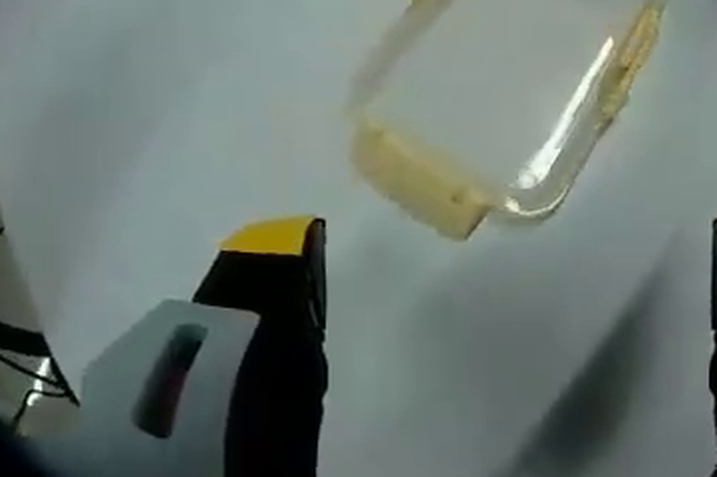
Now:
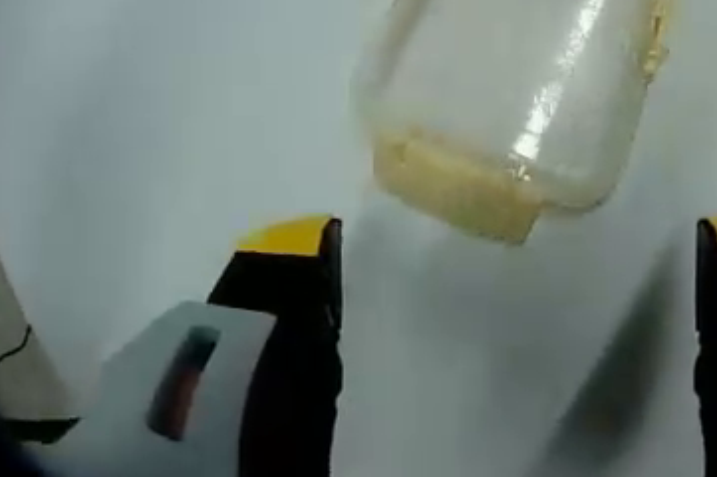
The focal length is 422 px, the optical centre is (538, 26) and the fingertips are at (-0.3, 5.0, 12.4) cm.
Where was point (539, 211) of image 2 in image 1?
[486, 213]
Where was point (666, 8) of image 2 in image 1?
[637, 60]
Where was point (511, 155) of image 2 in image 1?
[472, 161]
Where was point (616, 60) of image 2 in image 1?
[581, 99]
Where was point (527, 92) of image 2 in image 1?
[498, 117]
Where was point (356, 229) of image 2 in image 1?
[335, 214]
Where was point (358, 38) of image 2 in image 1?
[364, 41]
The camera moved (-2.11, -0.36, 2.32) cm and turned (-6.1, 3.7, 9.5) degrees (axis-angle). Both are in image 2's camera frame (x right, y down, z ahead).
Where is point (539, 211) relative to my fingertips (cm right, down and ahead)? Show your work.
Match in image 1: (486, 213)
Lens distortion: noticeable, but triangulation still works here
Corrected for the turn = (486, 213) rotated by (6.1, -3.7, -9.5) degrees = (488, 171)
Shift in x = 488 − 539 = -51 px
Pixels from centre = 488 − 538 = -50 px
Depth = (focal length × move right − pixels from centre × move ahead) / shift = (422 × (-2.11) − (-50) × 2.32) / (-51) = (-890.42 − (-116)) / (-51) = -774.42 / (-51) = 15.2 cm
Right of the camera ≈ 0.0 cm
Down from the camera ≈ 7.2 cm
Offset = (right, down, depth) − fingertips = (0.0, 7.2, 15.2) − (-0.3, 5.0, 12.4) = (0.3, 2.2, 2.8) cm
Between the fingers? no
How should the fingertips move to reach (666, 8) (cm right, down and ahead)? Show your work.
Match in image 1: (637, 60)
Lens distortion: small
Corrected for the turn = (637, 60) rotated by (6.1, -3.7, -9.5) degrees = (609, 1)
Shift in x = 609 − 666 = -57 px
Pixels from centre = 609 − 538 = 71 px
Depth = (focal length × move right − pixels from centre × move ahead) / shift = (422 × (-2.11) − 71 × 2.32) / (-57) = (-890.42 − 164.72) / (-57) = -1055.14 / (-57) = 18.5 cm
Right of the camera ≈ 5.8 cm
Down from the camera ≈ -0.8 cm
Offset = (right, down, depth) − fingertips = (5.8, -0.8, 18.5) − (-0.3, 5.0, 12.4) = (6.1, -5.8, 6.1) cm
Between the fingers? no
